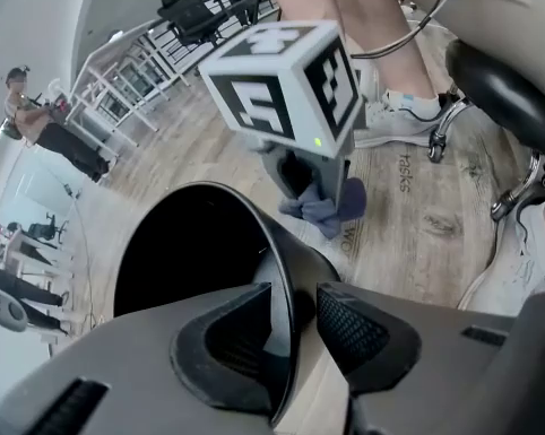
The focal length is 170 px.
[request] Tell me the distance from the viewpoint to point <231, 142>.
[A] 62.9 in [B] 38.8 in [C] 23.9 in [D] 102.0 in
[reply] C
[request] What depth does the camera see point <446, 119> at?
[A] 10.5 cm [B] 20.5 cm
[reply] B
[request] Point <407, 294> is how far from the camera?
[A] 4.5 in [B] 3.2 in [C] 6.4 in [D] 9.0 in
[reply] D
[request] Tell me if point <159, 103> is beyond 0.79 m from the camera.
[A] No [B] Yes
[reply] B
